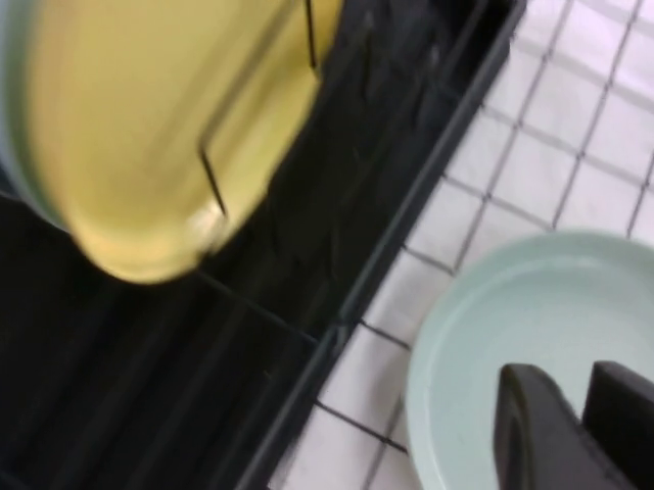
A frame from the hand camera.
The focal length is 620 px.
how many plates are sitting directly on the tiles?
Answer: there's one plate on the tiles.
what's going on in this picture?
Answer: a dark gripper is over a pale green plate on a white tiled surface, next to a black rack holding a yellow plate.
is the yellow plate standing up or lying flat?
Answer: standing up, leaning a bit
What's the range from the camera to the point at (556, 355) in cm?
Answer: 31.9 cm
Am I right that the plate @ (531, 307) is closer to the camera than the point at (619, 58), or not? Return a boolean.
Answer: true
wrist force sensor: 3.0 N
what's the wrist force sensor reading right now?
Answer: 3.0 N
